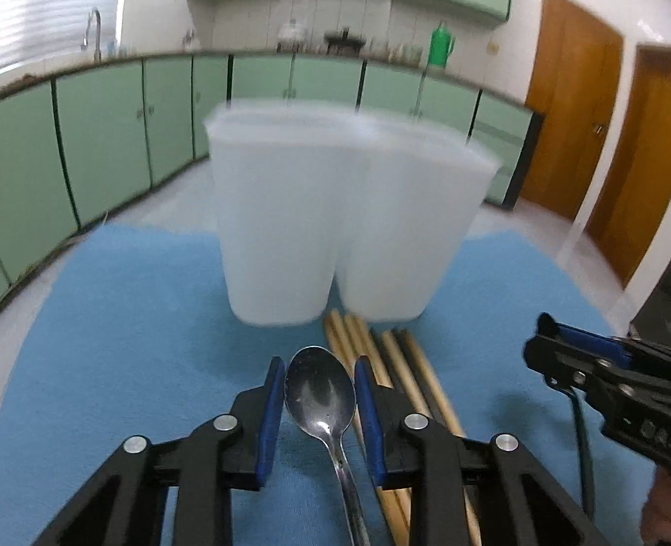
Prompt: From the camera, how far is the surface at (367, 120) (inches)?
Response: roughly 6.5 inches

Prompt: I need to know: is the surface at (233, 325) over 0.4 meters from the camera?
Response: nope

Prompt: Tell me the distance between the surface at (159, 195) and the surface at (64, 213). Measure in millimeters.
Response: roughly 579 millimeters

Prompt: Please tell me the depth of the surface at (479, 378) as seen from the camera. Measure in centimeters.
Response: roughly 18.1 centimeters

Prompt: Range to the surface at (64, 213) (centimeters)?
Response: roughly 88.0 centimeters

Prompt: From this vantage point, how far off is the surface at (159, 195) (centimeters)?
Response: roughly 140.1 centimeters

